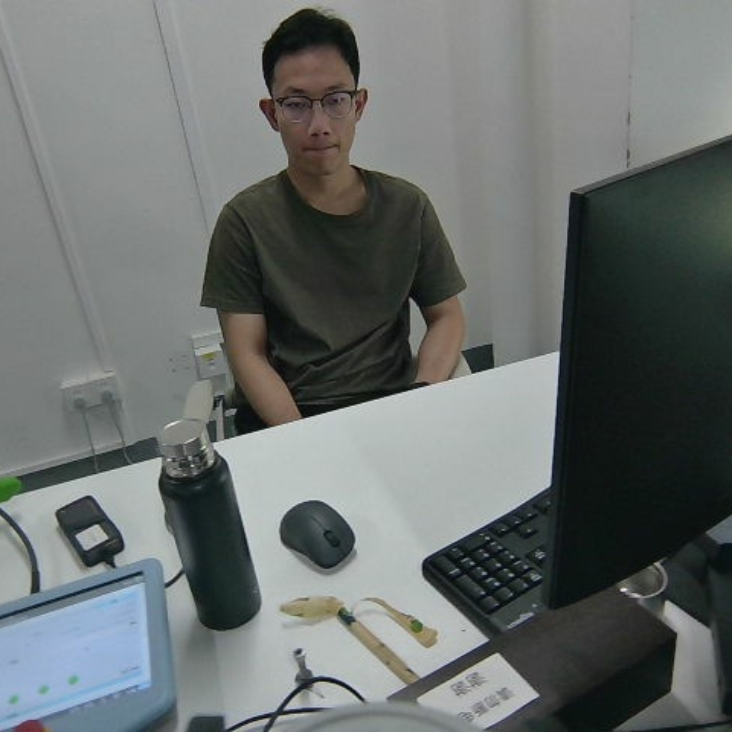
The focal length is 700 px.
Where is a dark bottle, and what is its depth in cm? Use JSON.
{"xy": [194, 481], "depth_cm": 66.3}
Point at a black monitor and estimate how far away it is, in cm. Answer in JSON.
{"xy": [679, 366], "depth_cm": 46.1}
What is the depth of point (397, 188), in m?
1.403
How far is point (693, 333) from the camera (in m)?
0.454
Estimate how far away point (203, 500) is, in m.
0.667
